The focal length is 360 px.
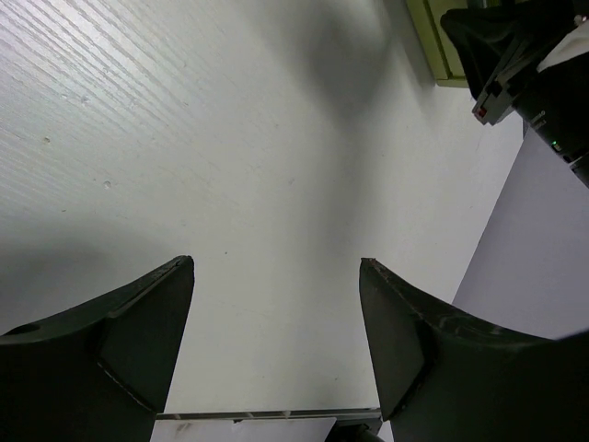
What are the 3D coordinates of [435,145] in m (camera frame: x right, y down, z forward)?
(0.195, -0.105, 0.474)

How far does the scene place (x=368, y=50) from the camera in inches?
12.31

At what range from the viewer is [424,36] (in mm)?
356

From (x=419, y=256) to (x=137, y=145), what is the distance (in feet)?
1.530

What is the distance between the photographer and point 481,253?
32.81 inches

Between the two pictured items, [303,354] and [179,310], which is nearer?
[179,310]

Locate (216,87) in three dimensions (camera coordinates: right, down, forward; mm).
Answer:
(-43, -83, 219)

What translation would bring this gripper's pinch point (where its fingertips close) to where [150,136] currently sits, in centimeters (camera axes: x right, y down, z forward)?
(-7.0, -6.5, 4.9)

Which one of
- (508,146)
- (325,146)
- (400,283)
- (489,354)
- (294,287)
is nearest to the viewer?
(489,354)

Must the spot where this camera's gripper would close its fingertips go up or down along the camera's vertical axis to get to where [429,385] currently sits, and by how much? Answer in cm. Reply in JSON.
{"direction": "down", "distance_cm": 1.7}

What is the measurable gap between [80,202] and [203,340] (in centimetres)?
14.2

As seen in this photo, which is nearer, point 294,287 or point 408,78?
point 294,287

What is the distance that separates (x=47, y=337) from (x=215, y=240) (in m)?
0.188

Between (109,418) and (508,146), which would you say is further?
(508,146)

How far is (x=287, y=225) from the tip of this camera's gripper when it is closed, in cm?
15.7

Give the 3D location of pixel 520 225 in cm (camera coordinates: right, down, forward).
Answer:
(53.0, 0.1, 81.5)

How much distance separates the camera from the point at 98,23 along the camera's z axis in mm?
165

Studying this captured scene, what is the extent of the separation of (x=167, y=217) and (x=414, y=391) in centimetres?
17.7

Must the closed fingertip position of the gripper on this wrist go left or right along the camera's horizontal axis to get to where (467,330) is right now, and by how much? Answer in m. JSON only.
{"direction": "right", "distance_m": 0.043}

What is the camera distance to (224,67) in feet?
0.716

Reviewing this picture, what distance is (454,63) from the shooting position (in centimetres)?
37.9

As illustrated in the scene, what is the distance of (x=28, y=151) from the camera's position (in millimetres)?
160

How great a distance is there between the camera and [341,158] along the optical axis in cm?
33.2

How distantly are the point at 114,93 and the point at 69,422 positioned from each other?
0.156 m

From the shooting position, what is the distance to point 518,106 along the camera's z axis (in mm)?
245

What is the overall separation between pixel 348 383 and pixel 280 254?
290mm

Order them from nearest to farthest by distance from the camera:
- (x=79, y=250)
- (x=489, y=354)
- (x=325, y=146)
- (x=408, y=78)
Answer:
(x=489, y=354)
(x=79, y=250)
(x=325, y=146)
(x=408, y=78)
